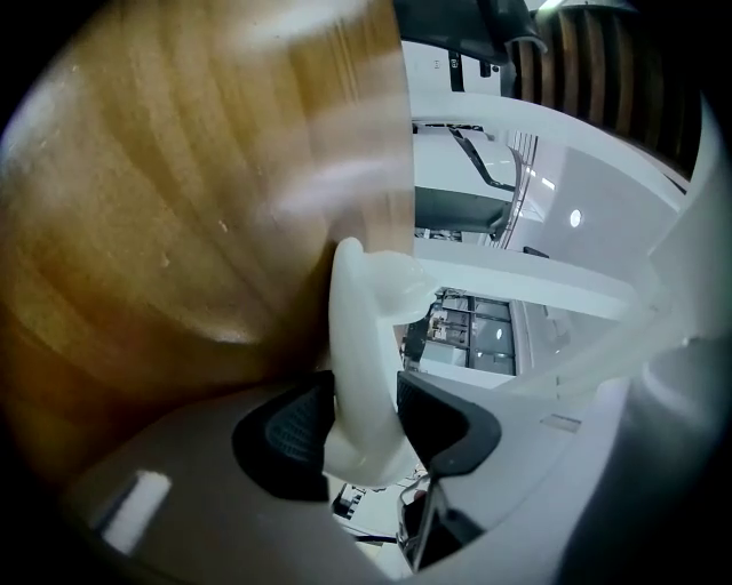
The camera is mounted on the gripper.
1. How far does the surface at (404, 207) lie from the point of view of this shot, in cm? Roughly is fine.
29 centimetres.
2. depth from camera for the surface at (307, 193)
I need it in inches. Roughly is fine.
3 inches.
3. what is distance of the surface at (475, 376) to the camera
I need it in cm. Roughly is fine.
446 centimetres.
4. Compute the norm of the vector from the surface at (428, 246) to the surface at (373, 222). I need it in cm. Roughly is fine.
101 centimetres.
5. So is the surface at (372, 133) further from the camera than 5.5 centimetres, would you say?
Yes.
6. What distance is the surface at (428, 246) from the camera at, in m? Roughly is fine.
1.06 metres.
